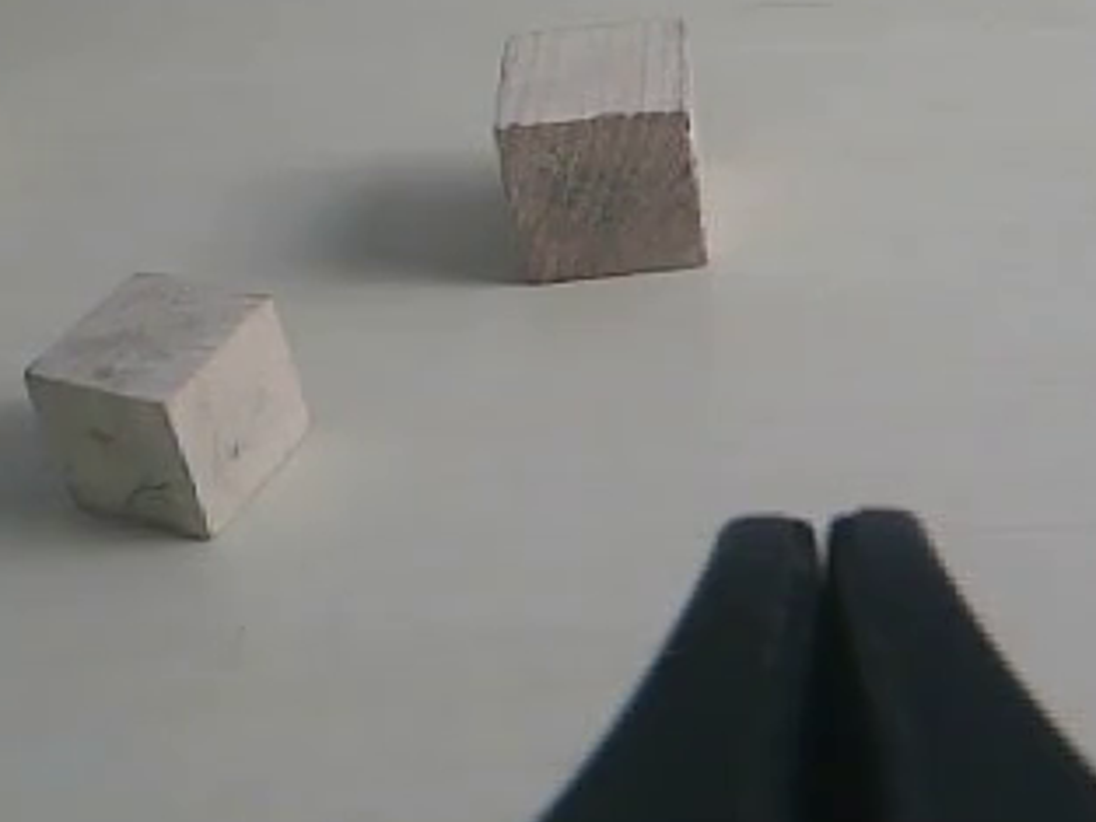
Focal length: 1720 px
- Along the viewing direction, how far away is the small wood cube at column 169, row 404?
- The depth is 36.4 centimetres.
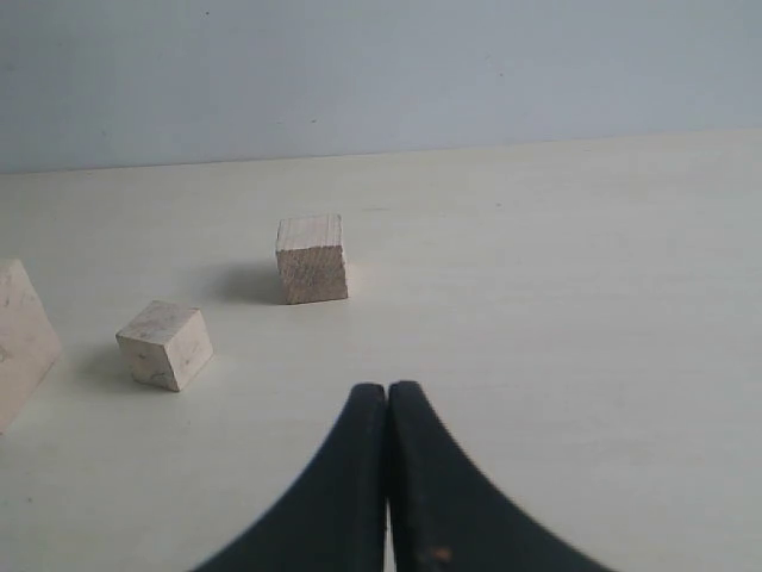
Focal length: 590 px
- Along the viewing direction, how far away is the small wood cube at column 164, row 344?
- The depth is 36.3 centimetres.
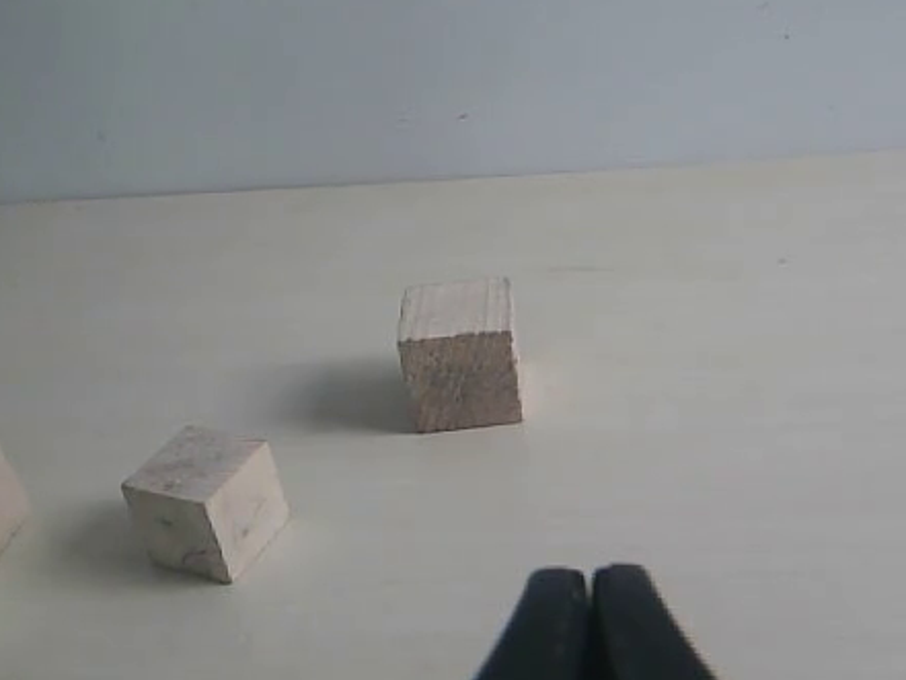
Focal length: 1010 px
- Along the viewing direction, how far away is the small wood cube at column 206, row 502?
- The depth is 36.4 centimetres.
